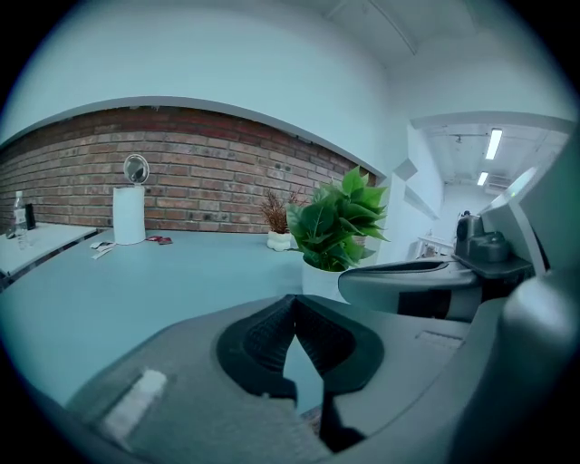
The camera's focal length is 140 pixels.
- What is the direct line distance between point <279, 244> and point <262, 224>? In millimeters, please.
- ~306 mm.
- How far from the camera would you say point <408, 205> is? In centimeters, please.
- ~183.3 cm.
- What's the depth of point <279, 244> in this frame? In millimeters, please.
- ~577 mm.
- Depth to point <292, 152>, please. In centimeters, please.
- ~82.6 cm.
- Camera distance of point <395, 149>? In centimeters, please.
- ~106.0 cm.
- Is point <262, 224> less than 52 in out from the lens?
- Yes.
